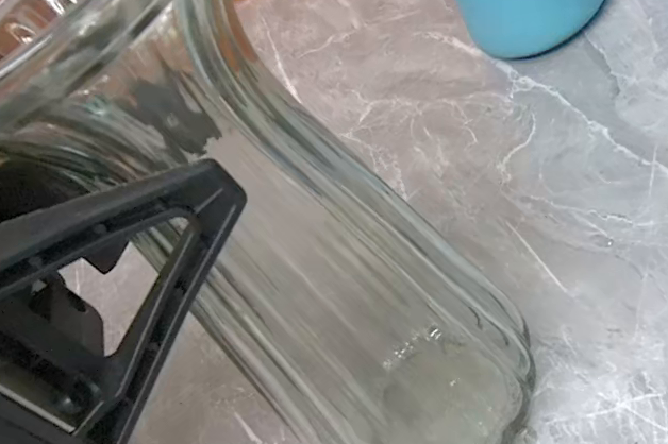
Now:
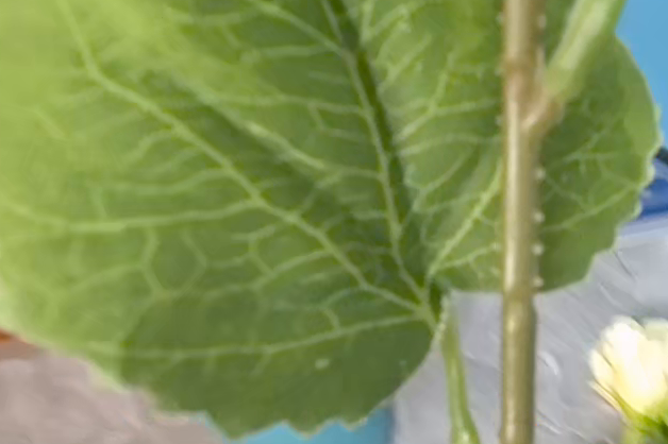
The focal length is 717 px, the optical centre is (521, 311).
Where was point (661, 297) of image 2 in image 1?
out of view
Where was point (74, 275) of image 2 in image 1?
out of view
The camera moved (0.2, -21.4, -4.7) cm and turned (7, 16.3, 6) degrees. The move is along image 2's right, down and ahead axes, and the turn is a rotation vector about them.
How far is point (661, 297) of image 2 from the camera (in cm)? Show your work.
Same point in image 1: out of view, so can't triangulate
Depth by eye ≈ 53.8 cm
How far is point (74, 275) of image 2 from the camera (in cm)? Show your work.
Same point in image 1: out of view, so can't triangulate
Depth by eye ≈ 5.7 cm
